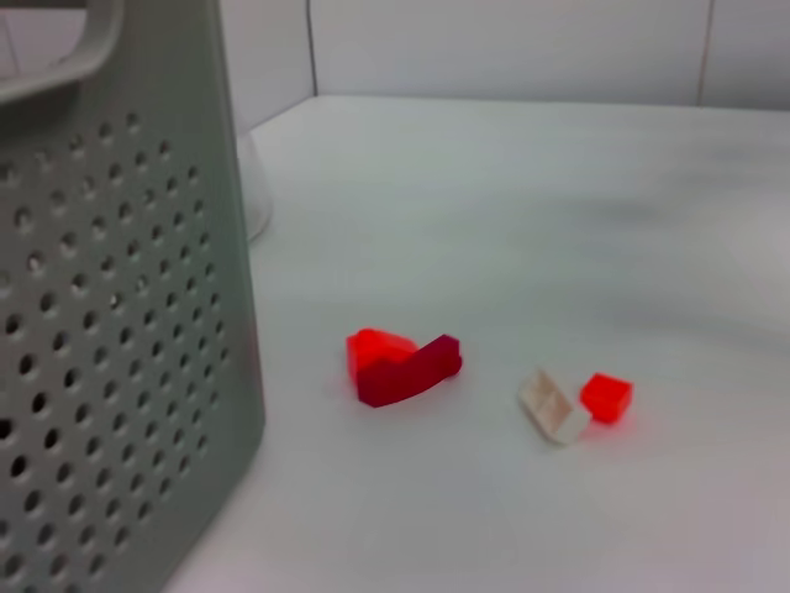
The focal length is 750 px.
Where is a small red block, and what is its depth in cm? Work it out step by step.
Location: (605, 395)
Opposite edges: (580, 391), (626, 406)
Size in pixels = sqrt((626 - 580)^2 + (406 - 391)^2) = 48 px
Real size ≈ 1.8 cm
Depth = focal length * real size / size in pixels = 750 * 1.8 / 48 = 28.1 cm
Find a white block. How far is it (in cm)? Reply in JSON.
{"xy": [554, 409], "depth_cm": 29.1}
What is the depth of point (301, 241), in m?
0.475
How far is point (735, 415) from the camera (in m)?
0.298
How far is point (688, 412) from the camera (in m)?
0.302
